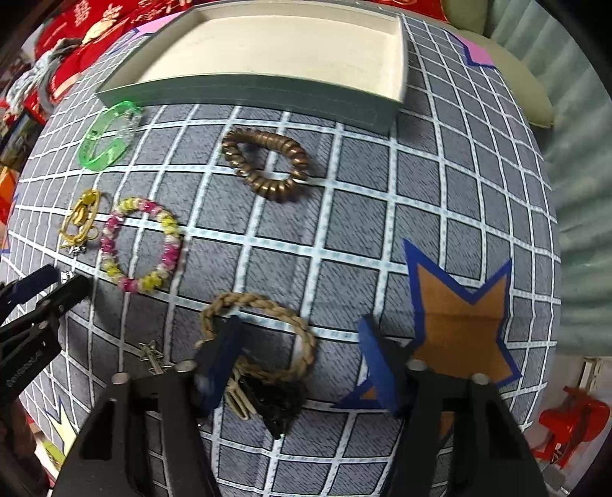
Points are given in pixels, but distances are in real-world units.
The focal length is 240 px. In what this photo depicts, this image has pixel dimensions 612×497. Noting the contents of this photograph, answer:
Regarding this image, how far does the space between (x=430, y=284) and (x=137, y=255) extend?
0.187m

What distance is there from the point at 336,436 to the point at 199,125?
0.232m

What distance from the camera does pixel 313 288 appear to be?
0.126 metres

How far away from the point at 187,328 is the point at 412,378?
0.118 meters

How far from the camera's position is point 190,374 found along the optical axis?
6.8 cm

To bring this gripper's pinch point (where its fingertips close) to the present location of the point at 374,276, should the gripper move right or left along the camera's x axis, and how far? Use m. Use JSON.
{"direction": "right", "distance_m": 0.041}

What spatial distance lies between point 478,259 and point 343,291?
10.2cm

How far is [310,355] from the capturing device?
4.66 inches

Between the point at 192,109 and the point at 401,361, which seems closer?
the point at 401,361

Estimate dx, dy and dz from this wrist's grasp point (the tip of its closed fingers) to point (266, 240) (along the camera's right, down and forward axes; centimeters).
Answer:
(-2.0, -4.8, 0.1)

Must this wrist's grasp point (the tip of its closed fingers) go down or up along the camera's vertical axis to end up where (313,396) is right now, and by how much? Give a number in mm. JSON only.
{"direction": "down", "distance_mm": 39}

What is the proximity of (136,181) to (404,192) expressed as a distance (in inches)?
7.46

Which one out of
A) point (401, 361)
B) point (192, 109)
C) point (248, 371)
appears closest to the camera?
point (401, 361)

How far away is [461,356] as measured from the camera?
0.119 metres

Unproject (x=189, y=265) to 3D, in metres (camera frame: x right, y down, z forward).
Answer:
(-0.066, 0.002, 0.129)

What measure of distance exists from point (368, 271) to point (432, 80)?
0.711 feet

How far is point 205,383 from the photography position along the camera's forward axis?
0.215 feet

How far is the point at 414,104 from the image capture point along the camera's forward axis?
15.0 cm

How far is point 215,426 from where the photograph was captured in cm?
11.2

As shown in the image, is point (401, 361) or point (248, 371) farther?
point (248, 371)

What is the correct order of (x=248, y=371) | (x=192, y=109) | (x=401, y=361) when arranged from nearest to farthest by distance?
1. (x=401, y=361)
2. (x=248, y=371)
3. (x=192, y=109)

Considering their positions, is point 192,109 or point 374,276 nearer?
point 374,276

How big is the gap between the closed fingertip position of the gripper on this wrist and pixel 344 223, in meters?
0.063

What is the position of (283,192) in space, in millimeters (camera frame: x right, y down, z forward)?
(-9, -38, 125)

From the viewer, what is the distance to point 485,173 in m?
0.141

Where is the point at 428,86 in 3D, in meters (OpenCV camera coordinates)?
(0.124, -0.170, 0.156)

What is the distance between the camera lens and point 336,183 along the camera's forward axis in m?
0.136
